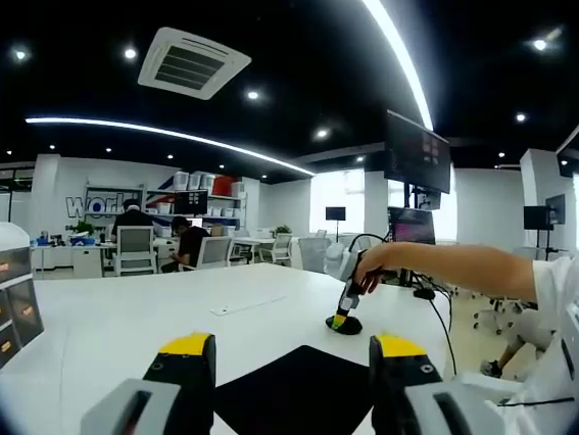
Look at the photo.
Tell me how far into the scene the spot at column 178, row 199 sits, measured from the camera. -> 115.5 inches
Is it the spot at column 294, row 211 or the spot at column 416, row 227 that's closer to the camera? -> the spot at column 416, row 227
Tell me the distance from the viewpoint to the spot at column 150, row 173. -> 178.4 inches
